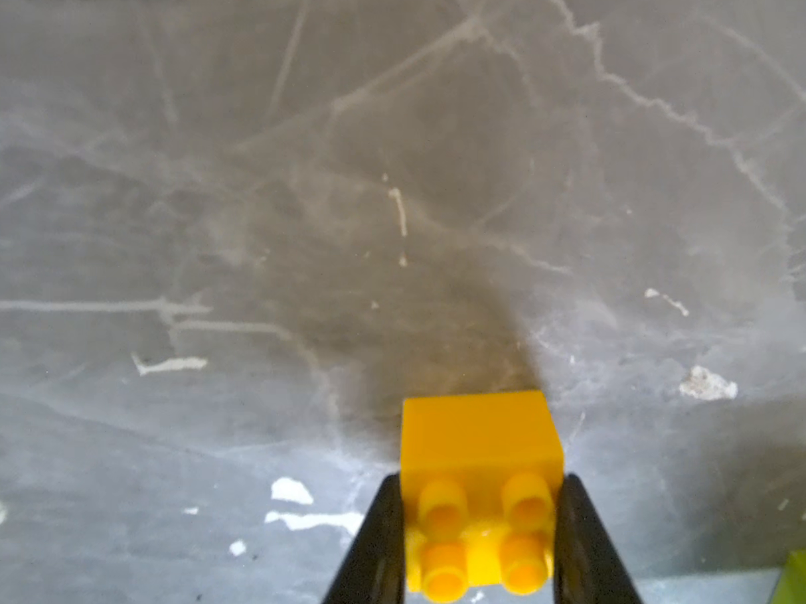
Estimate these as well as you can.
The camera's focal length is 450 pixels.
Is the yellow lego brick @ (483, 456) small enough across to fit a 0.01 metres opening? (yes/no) No.
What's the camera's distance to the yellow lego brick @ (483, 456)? 0.087 metres.
